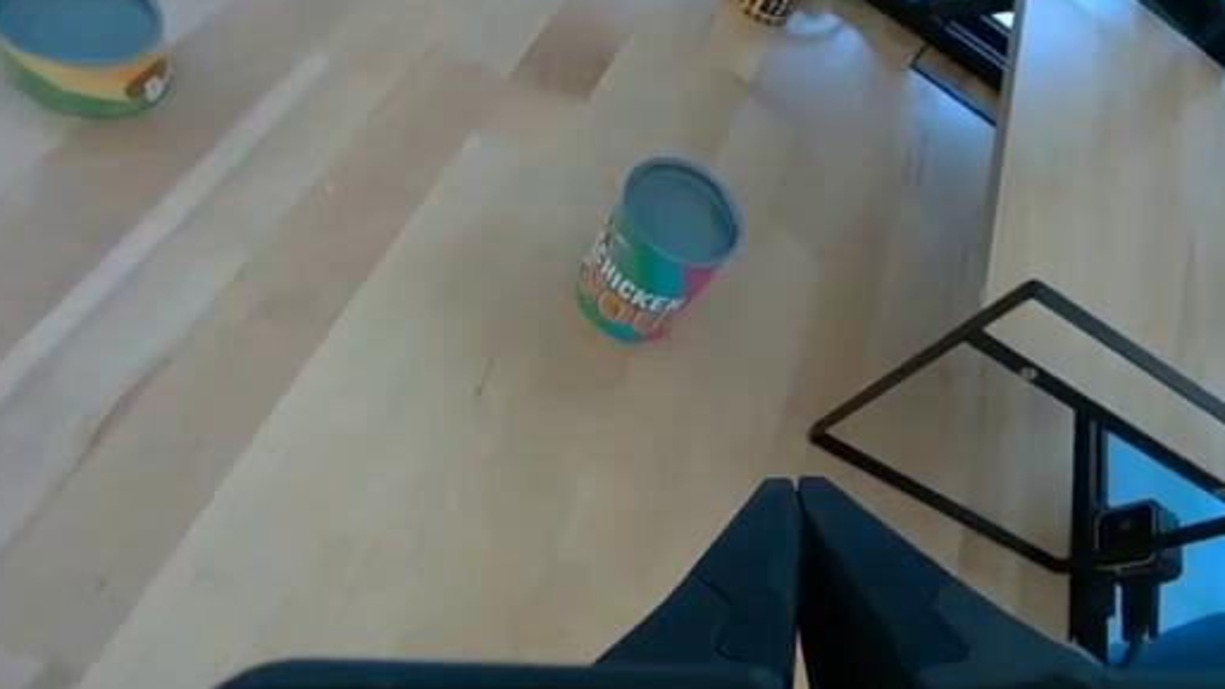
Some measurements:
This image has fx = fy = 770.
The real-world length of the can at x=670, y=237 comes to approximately 10.2 cm.
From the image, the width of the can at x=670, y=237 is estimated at 5.7 cm.
